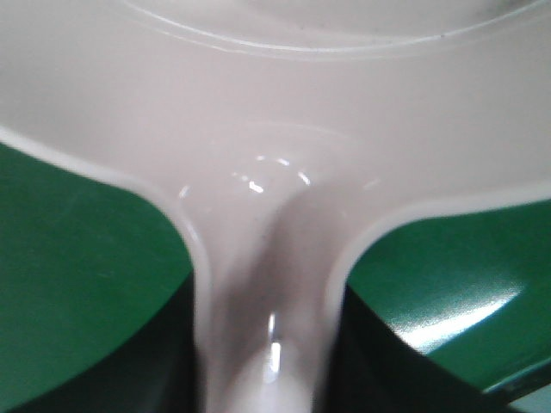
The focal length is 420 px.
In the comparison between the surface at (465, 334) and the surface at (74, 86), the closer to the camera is the surface at (74, 86).
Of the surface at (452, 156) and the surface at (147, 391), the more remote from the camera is the surface at (452, 156).
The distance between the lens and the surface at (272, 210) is 0.12 m.
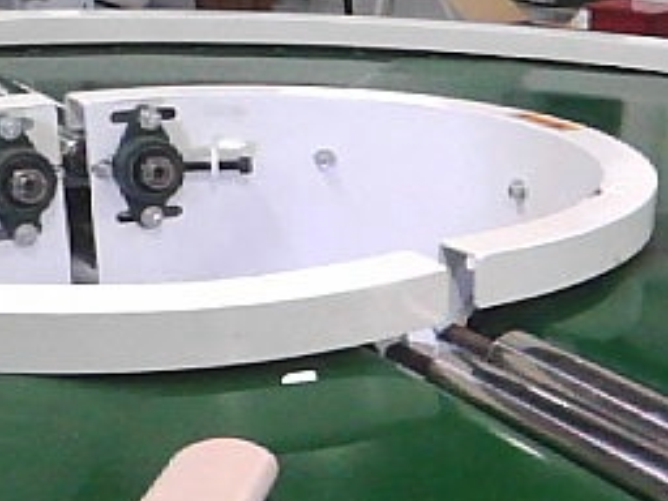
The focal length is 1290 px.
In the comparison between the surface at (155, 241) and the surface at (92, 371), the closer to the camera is the surface at (92, 371).
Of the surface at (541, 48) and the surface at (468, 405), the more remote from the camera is the surface at (541, 48).
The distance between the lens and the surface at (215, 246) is 1.19 m.
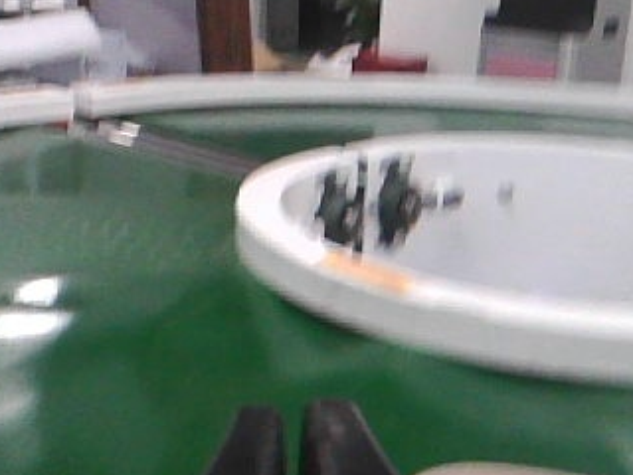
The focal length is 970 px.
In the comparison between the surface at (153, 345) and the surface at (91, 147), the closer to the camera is the surface at (153, 345).
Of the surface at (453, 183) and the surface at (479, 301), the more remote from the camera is the surface at (453, 183).
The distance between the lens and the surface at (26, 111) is 1.33 m.
